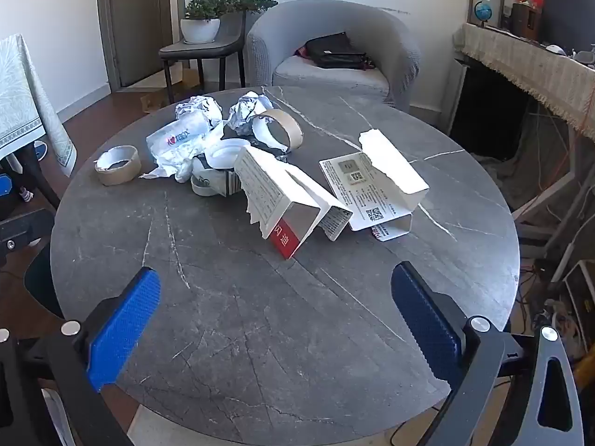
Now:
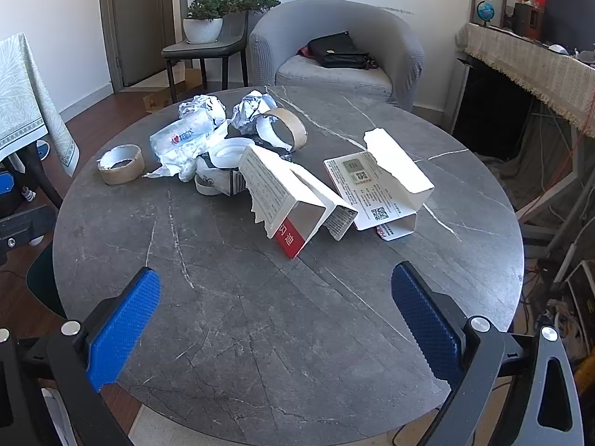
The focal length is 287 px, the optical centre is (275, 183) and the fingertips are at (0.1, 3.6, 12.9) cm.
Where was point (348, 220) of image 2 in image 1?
[343, 220]
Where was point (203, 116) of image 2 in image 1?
[199, 117]
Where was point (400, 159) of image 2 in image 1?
[395, 160]
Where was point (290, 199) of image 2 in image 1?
[285, 199]
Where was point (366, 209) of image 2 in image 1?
[361, 210]
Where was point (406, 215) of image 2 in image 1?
[401, 215]
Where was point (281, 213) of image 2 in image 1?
[276, 214]
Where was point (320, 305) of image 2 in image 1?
[316, 304]
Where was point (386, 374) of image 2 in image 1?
[382, 374]
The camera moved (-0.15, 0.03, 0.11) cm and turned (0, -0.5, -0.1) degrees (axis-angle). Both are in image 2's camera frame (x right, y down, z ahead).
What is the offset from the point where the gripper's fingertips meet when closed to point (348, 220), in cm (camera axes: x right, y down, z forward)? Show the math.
In image 1: (343, 220)
Lens distortion: small
Corrected for the turn = (343, 220) rotated by (0, 0.5, 0.1) degrees = (346, 220)
Disparity in x = 346 - 348 = -2 px, too small to triangulate
Depth by eye ≈ 19.7 cm
Right of the camera ≈ 5.2 cm
Down from the camera ≈ 2.6 cm
Offset = (right, down, depth) - fingertips = (5.2, 2.6, 19.7) - (0.1, 3.6, 12.9) = (5.1, -1.0, 6.8) cm
Between the fingers? no
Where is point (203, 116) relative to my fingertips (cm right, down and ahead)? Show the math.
In image 1: (199, 117)
Lens distortion: small
Corrected for the turn = (199, 117) rotated by (0, 0.5, 0.1) degrees = (202, 117)
Disparity in x = 202 - 203 = -1 px, too small to triangulate
Depth by eye ≈ 22.3 cm
Right of the camera ≈ -5.8 cm
Down from the camera ≈ -5.5 cm
Offset = (right, down, depth) - fingertips = (-5.8, -5.5, 22.3) - (0.1, 3.6, 12.9) = (-5.9, -9.1, 9.4) cm
Between the fingers? no
